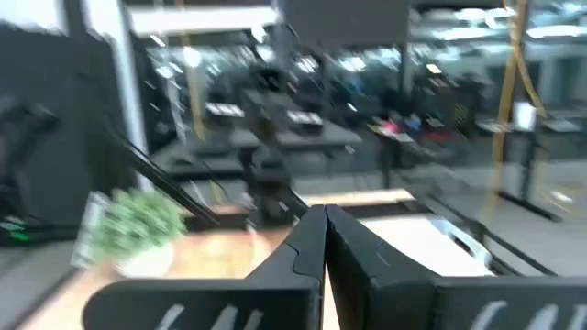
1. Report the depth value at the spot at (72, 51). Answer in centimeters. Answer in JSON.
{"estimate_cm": 56.1}
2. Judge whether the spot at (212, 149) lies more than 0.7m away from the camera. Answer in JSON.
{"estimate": true}
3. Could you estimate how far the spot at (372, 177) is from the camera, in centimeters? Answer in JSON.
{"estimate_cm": 364.6}
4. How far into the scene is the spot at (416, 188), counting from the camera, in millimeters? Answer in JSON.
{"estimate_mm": 3437}
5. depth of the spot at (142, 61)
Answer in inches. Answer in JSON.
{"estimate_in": 134.3}
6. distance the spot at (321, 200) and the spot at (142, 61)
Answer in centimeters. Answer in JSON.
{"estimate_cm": 346.2}
